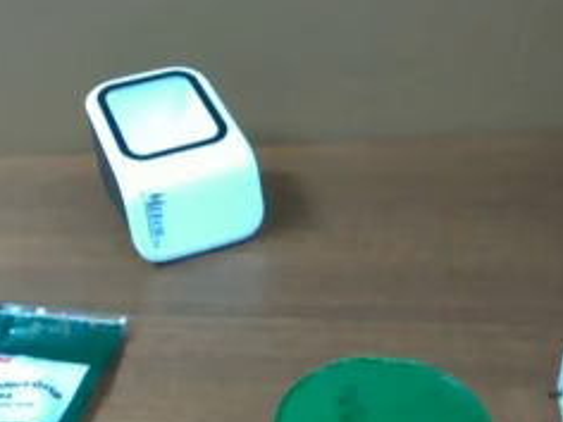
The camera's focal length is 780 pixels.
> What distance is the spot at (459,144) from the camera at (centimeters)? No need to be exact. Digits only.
61
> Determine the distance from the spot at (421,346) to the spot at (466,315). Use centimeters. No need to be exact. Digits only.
4
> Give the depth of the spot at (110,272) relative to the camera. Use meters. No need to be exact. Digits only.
0.48
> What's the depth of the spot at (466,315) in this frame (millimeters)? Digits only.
424
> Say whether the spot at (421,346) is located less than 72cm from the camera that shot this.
yes
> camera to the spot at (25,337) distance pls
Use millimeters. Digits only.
412
